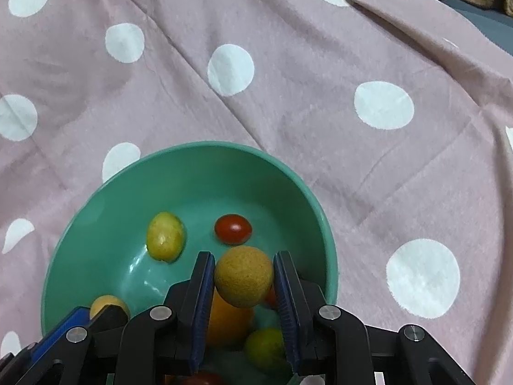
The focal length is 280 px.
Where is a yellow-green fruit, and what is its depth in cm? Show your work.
Position in the image: (165, 236)
Endpoints: (160, 261), (171, 212)
Size in the image = sqrt((171 - 160)^2 + (261 - 212)^2) = 50 px
True size ≈ 4.3 cm
Depth = focal length * true size / size in the image = 280 * 4.3 / 50 = 24.1 cm
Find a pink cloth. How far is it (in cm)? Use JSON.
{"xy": [292, 32], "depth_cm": 30.8}
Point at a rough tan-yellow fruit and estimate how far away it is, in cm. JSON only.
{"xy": [243, 276], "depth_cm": 10.8}
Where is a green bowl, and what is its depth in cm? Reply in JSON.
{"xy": [292, 174], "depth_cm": 16.2}
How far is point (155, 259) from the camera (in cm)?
23.1
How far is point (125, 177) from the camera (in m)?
0.216
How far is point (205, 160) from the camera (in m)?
0.214
